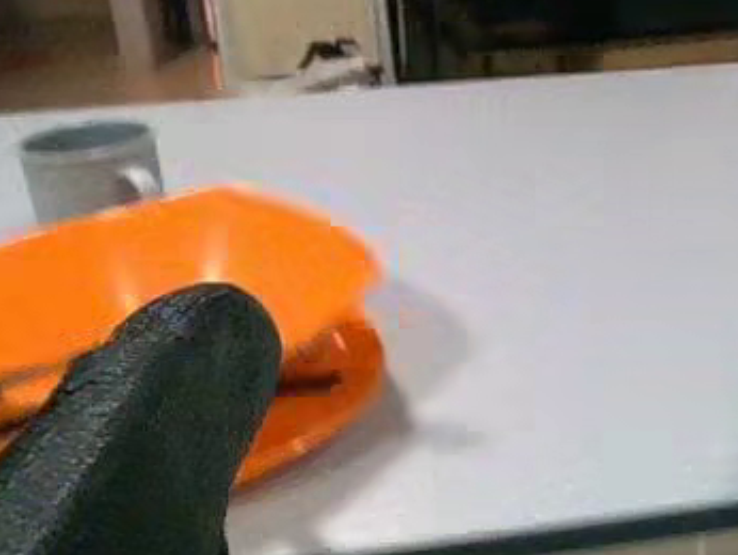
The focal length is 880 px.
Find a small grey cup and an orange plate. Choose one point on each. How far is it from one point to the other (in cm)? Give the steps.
Small grey cup: pixel (84, 165), depth ≈ 49.1 cm
Orange plate: pixel (303, 415), depth ≈ 36.8 cm
Difference in the image plane ≈ 18.9 cm
Depth difference = 49.1 - 36.8 = 12.3 cm
Total distance = √(difference in the image plane² + depth difference²) = √(18.9² + 12.3²) = 22.5 cm
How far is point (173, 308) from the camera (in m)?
0.138
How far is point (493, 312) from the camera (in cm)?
46.4
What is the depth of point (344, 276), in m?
0.384
